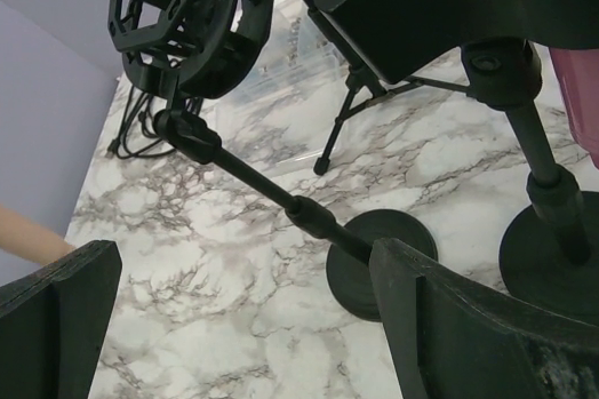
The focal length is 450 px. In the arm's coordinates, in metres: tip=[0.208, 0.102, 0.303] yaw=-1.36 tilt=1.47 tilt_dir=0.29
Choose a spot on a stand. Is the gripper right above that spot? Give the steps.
Stand: pixel (562, 247)
Going straight down, the gripper lands at: (484, 379)
Offset right in the picture ≈ 0.084 m
Offset up in the picture ≈ 0.070 m
Picture right, in the arm's axes = (cos(yaw), sin(yaw)) = (cos(-1.36), sin(-1.36)) = (0.209, -0.978)
Picture up, in the arm's axes = (-sin(yaw), cos(yaw)) = (0.978, 0.209)
Move = offset right × picture right + offset up × picture up = 0.084 × (0.209, -0.978) + 0.070 × (0.978, 0.209) = (0.086, -0.068) m
Target = tip + move = (0.208, 0.102) + (0.086, -0.068) = (0.294, 0.034) m
Distance to move = √(0.086² + (-0.068)²) = 0.110 m
Lined up (within 0.02 m)? 0.110 ≥ 0.02, so no
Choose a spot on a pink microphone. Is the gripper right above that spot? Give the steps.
Pink microphone: pixel (591, 76)
Going straight down, the gripper lands at: (484, 379)
Offset right in the picture ≈ 0.110 m
Offset up in the picture ≈ 0.039 m
Picture right, in the arm's axes = (cos(yaw), sin(yaw)) = (cos(-1.36), sin(-1.36)) = (0.209, -0.978)
Picture up, in the arm's axes = (-sin(yaw), cos(yaw)) = (0.978, 0.209)
Move = offset right × picture right + offset up × picture up = 0.110 × (0.209, -0.978) + 0.039 × (0.978, 0.209) = (0.061, -0.099) m
Target = tip + move = (0.208, 0.102) + (0.061, -0.099) = (0.269, 0.003) m
Distance to move = √(0.061² + (-0.099)²) = 0.116 m
Lined up (within 0.02 m)? 0.116 ≥ 0.02, so no
